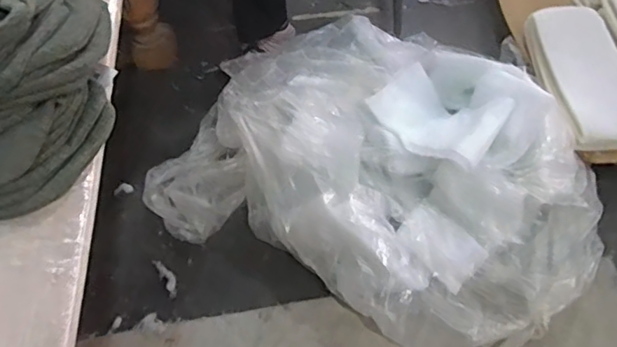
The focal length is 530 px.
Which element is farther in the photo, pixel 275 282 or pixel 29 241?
pixel 275 282

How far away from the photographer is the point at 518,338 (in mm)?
1203

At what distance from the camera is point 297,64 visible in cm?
139.9

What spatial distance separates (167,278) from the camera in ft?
4.512

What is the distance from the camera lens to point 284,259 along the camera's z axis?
1367mm

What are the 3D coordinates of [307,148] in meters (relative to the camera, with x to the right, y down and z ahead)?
(0.000, -0.061, 1.284)

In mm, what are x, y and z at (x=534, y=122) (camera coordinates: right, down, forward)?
(492, -111, 1134)

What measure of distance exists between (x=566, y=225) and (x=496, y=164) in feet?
0.905

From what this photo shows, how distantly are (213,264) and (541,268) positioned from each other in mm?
804

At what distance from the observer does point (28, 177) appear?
24.56 inches

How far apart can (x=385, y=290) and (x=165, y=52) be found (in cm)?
102.8

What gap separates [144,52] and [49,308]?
114.3 centimetres

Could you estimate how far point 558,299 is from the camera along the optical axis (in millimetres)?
1190

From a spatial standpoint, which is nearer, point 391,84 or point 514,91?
point 514,91

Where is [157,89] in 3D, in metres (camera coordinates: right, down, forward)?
(-0.461, -0.261, 1.641)

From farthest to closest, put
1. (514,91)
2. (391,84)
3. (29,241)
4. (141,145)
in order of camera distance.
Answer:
1. (141,145)
2. (391,84)
3. (514,91)
4. (29,241)

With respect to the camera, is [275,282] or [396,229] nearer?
[396,229]

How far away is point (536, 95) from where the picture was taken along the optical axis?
3.655 ft

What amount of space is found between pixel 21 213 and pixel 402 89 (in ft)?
2.947

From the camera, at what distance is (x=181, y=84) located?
1.710 metres

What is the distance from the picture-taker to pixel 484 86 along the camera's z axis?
49.99 inches

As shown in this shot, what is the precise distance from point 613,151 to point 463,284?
1.765ft

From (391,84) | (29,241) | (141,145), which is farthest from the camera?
(141,145)
